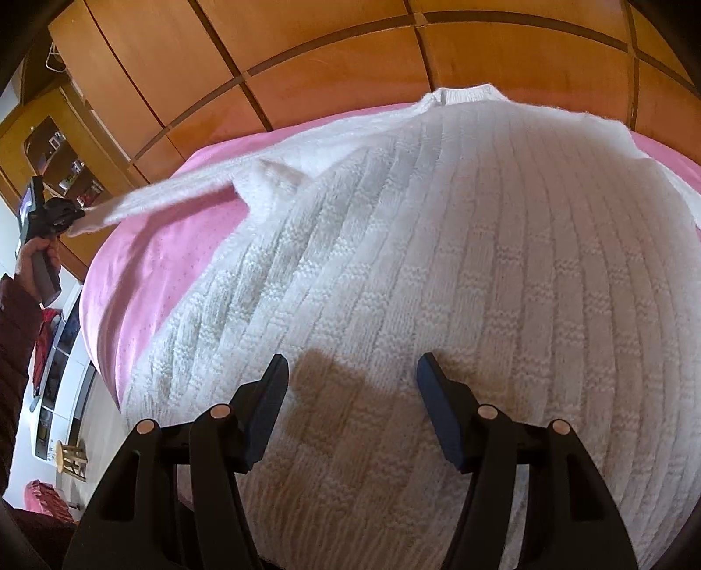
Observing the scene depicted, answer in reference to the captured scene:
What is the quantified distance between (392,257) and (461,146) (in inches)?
4.85

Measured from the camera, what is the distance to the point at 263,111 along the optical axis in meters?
0.474

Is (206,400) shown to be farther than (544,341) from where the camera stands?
Yes

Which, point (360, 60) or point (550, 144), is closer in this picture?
point (550, 144)

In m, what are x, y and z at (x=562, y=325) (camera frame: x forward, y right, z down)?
(0.093, 0.096, 0.015)

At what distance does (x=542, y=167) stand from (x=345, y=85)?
400mm

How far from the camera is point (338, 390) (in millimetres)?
112

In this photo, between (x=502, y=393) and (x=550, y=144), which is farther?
(x=550, y=144)

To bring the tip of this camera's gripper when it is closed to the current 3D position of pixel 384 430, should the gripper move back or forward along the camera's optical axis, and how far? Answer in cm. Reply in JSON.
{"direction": "back", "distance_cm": 3.2}

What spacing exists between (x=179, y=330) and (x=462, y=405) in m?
0.162

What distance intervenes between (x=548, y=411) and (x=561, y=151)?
0.205 meters

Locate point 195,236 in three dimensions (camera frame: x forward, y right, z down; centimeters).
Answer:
(26.7, -17.5, -6.5)

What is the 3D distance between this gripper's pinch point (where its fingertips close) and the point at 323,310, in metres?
0.032

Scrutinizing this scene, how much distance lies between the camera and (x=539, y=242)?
0.386ft

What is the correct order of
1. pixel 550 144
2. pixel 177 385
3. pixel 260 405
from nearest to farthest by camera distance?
pixel 260 405, pixel 177 385, pixel 550 144

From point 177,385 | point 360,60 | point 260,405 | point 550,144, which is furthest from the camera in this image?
point 360,60

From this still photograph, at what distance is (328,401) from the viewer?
11.0 centimetres

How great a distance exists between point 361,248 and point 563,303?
0.111 meters

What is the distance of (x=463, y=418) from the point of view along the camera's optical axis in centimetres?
6.9

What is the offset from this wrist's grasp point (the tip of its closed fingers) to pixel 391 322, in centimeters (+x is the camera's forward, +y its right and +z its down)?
(-0.8, 1.8, -2.3)

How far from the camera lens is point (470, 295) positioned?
116 mm

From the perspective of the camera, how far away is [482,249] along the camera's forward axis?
4.96 inches

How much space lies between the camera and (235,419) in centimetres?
7.0

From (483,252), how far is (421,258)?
0.108ft

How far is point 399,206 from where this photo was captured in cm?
15.9

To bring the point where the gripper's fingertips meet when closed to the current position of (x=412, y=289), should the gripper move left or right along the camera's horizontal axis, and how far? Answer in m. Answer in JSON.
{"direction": "right", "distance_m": 0.029}

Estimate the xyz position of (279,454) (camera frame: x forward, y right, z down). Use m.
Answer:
(0.102, -0.031, 0.072)
